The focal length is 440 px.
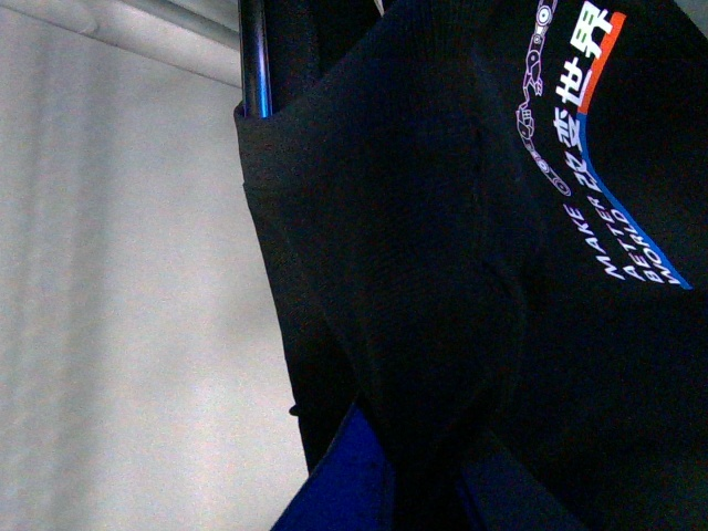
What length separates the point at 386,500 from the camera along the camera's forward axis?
6.2 cm

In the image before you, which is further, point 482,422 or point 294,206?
point 294,206

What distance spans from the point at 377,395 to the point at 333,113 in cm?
5.2

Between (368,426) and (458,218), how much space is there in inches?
1.45

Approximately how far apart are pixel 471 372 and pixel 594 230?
25.6 centimetres

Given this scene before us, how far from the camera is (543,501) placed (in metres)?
0.063

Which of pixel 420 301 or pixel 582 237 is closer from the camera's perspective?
pixel 420 301

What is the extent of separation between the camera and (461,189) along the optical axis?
76 mm

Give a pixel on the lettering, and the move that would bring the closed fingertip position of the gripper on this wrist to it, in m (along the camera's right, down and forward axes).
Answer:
(620, 237), offset (0.160, -0.040, 0.177)

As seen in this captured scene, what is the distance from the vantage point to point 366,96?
79 mm

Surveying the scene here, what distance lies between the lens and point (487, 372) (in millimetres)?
70

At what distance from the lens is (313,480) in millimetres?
64

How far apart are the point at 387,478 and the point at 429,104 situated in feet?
0.202

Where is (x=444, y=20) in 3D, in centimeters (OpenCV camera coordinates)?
(1.6, -4.5, 7.8)

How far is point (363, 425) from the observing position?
0.228 ft

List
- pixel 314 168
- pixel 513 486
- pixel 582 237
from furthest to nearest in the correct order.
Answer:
pixel 582 237 > pixel 314 168 > pixel 513 486

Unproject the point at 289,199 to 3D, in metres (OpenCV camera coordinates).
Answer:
(-0.014, -0.016, 0.098)

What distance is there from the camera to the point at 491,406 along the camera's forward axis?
0.232 feet
